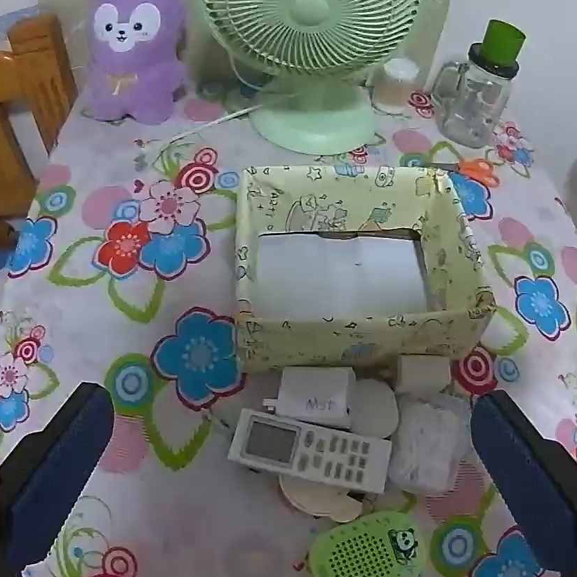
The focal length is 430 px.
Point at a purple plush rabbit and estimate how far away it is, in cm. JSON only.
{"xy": [138, 15], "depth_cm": 44.4}
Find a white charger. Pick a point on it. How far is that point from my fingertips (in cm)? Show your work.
Where the fingertips would meet: pixel (288, 375), depth ~ 13.1 cm
White charger: pixel (314, 392), depth ~ 32.7 cm
Ahead = object depth - fingertip depth = 32.7 - 13.1 = 19.6 cm
Right of the fingertips ~ 2.0 cm
Down from the fingertips ~ 6.7 cm
Distance = sqrt(ahead**2 + right**2 + down**2) = sqrt(19.6**2 + 2.0**2 + 6.7**2) = 20.8 cm
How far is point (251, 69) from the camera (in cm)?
60.4
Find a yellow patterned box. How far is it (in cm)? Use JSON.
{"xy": [279, 199], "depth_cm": 39.7}
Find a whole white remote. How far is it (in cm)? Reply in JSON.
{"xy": [271, 443], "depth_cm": 30.7}
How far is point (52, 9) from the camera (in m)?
0.469
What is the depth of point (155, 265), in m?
0.420
